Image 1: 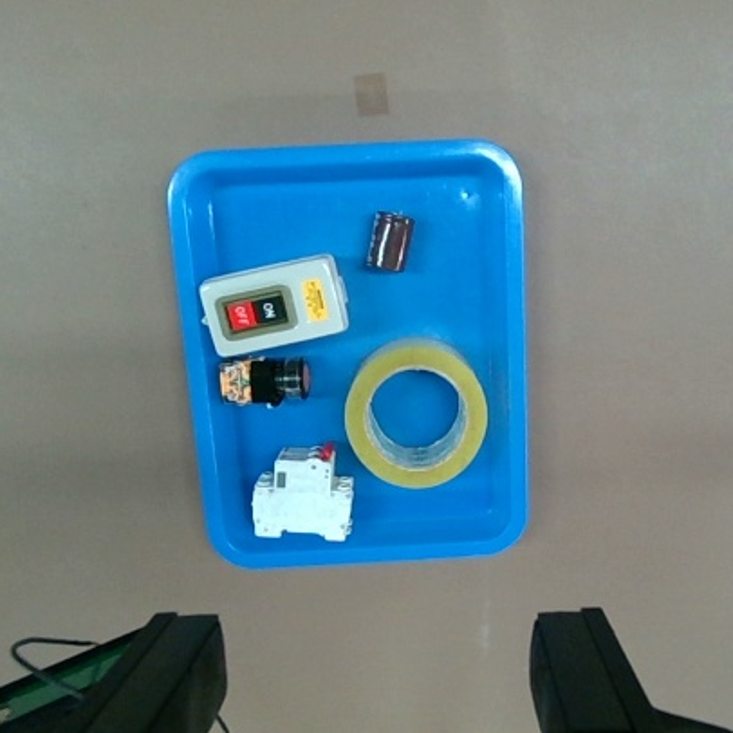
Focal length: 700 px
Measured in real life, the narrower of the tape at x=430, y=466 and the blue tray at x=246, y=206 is the tape.
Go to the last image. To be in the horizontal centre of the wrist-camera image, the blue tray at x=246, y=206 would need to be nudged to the right.
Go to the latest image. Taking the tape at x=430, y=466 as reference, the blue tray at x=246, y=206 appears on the left side in the photo.
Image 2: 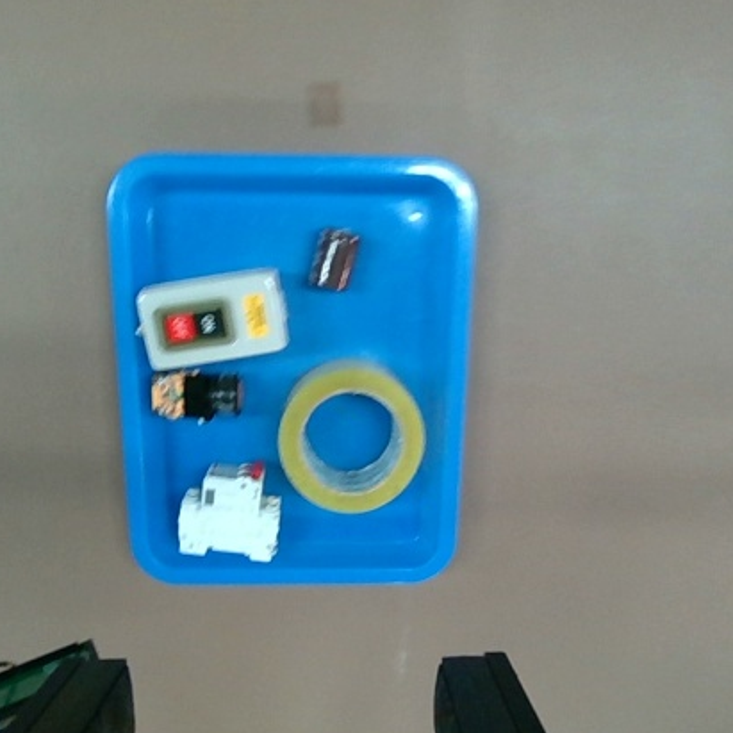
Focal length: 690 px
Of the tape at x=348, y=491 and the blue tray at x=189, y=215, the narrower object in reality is the tape.
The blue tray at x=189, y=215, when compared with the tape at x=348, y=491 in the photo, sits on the left.
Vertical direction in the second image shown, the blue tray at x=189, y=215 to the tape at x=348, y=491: down.
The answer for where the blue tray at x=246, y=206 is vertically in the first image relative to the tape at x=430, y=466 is up.
